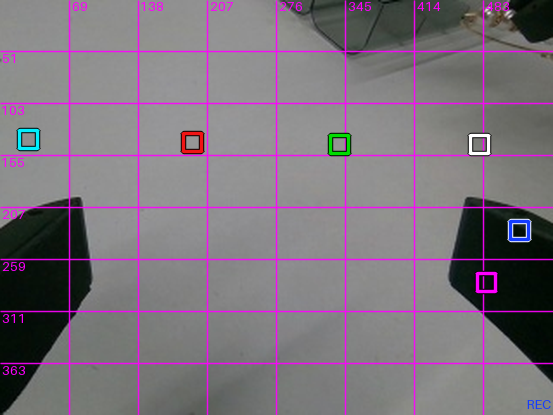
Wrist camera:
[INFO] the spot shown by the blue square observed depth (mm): 81
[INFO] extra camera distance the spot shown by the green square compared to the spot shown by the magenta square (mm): 137
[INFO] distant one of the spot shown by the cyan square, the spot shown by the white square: spot shown by the white square
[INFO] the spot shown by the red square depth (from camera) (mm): 200
